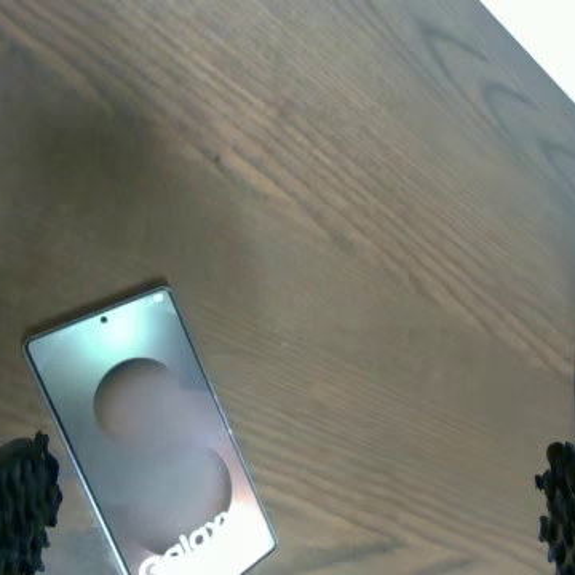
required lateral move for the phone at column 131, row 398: left
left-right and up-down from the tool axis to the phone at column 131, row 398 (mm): left: 93, down: 98
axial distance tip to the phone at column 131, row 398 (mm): 146
